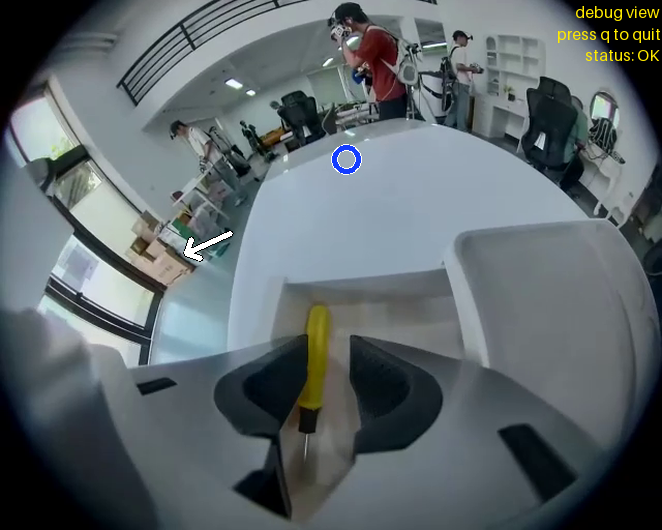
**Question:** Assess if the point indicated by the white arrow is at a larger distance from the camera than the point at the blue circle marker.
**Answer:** yep

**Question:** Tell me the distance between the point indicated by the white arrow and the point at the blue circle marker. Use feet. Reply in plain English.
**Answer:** I'd say 7.7 feet.

